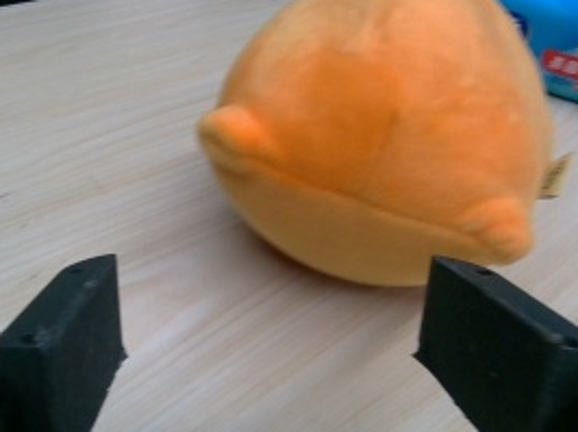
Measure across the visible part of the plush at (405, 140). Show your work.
Actual size ≈ 11.7 cm
Opposite edges: (200, 140), (550, 140)
Size in the image = 550 - 200 = 350 px
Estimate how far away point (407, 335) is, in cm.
18.7
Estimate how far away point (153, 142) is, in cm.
27.3
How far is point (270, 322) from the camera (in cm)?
18.8
